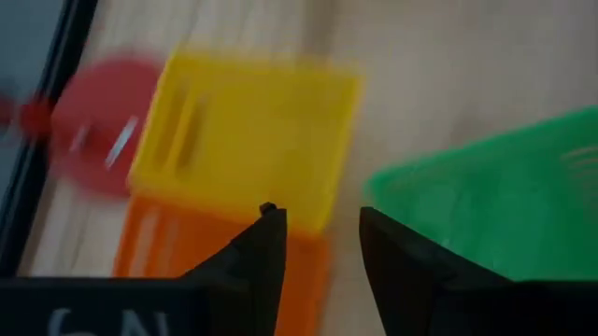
Q1. So how far away from us is the green basket seen at (x=494, y=205) in this picture in m? No need to be exact.
A1. Somewhere near 0.23 m.

Q2. What's the camera depth reading for point (x=409, y=297) in m? No need to be exact.
A2. Point (x=409, y=297) sits about 0.07 m away.

Q3. Which is further into the scene, point (x=563, y=245) or point (x=196, y=119)?
A3. Point (x=196, y=119) is the more distant one.

Q4. Calculate the distance from the green basket seen at (x=494, y=205) to point (x=563, y=245). (Unit: m) No need to be exact.
A4. About 0.05 m.

Q5. Looking at this photo, what's the depth of point (x=137, y=78) in m? No need to be exact.
A5. Around 0.28 m.

